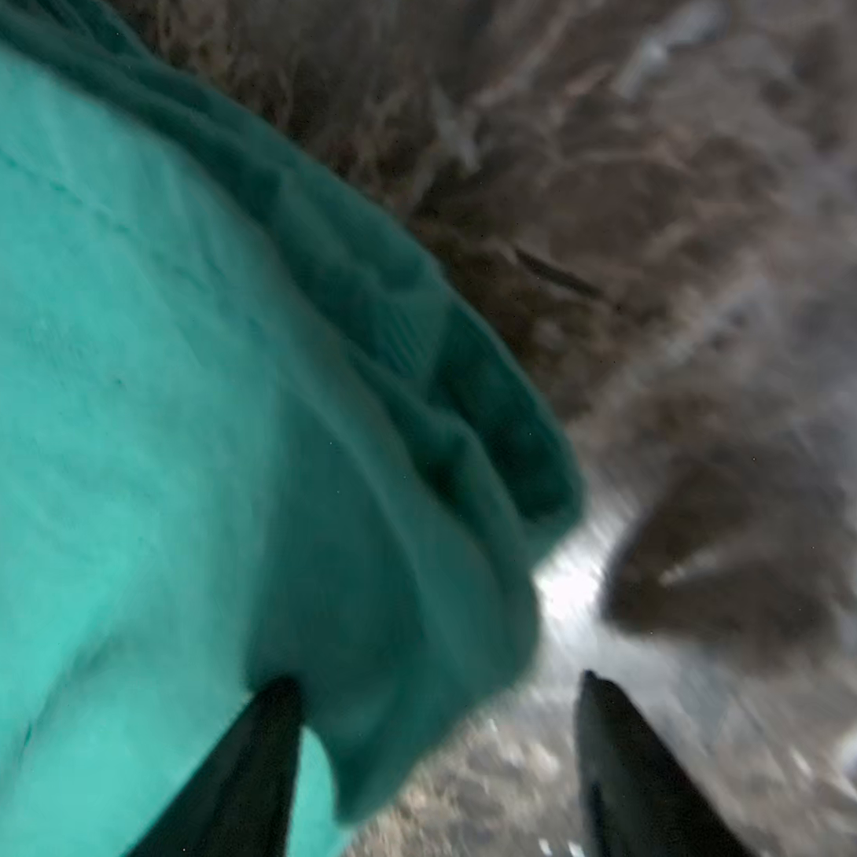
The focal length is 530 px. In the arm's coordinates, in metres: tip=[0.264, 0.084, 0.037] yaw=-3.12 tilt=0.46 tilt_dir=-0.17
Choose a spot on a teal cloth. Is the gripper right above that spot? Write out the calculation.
Teal cloth: at (96, 465)
Going straight down, the gripper lands at: (488, 593)
Gap right in the image ~ -0.079 m
Gap up in the image ~ 0.027 m
Image right, in the arm's axes = (cos(yaw), sin(yaw)) = (cos(-3.12), sin(-3.12)) = (-1.000, -0.022)
Image up, in the arm's axes = (-sin(yaw), cos(yaw)) = (0.022, -1.000)
Move = gap right * image right + gap up * image up = -0.079 * (-1.000, -0.022) + 0.027 * (0.022, -1.000) = (0.080, -0.025) m
Goal = tip + move = (0.264, 0.084) + (0.080, -0.025) = (0.344, 0.059) m
Length of the move = sqrt(0.080**2 + (-0.025)**2) = 0.084 m
Lined up (within 0.02 m)? 0.084 >= 0.02, so no
